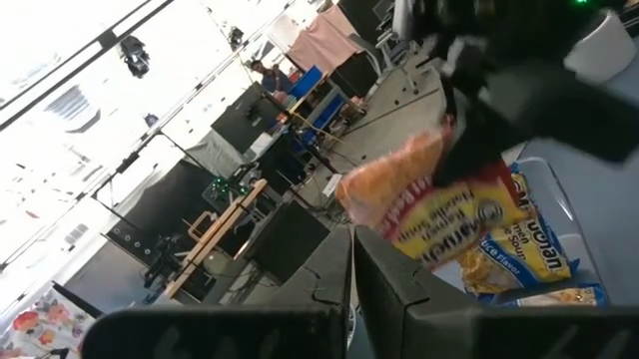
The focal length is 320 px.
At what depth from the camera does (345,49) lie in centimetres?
481.8

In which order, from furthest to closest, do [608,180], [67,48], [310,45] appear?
[310,45] > [67,48] > [608,180]

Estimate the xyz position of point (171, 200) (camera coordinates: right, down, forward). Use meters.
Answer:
(-1.551, 0.188, 3.304)

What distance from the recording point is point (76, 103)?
10.541ft

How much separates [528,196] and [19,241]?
4.653 meters

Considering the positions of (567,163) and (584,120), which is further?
(567,163)

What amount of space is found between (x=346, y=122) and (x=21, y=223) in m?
4.353

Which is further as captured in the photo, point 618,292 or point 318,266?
point 618,292

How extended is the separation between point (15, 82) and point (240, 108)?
1592mm

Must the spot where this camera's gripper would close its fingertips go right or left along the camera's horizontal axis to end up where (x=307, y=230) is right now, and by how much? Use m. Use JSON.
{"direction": "left", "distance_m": 0.140}

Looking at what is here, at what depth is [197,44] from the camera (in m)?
3.885

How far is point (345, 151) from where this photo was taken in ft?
15.352

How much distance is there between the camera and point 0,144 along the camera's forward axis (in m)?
3.236

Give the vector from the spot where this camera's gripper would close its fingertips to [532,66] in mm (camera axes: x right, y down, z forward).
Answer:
(91, -75, 44)

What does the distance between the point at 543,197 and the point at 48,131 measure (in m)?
4.327

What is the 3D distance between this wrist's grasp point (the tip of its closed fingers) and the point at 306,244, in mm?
2625

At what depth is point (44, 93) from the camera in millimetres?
2172

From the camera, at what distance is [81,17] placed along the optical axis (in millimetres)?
2167

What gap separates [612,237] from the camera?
0.314 metres

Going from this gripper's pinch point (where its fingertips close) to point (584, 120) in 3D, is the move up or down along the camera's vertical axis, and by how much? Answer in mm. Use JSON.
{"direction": "up", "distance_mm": 45}

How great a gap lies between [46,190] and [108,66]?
1485 mm

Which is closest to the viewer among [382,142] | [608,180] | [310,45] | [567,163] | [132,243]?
[608,180]

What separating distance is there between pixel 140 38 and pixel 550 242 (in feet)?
14.010

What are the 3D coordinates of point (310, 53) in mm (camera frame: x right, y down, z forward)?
(-188, -1939, 4835)

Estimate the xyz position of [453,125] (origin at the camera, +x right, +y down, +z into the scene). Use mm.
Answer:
(94, -41, 231)

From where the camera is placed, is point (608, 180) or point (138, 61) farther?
point (138, 61)

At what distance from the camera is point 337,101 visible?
514.5 centimetres
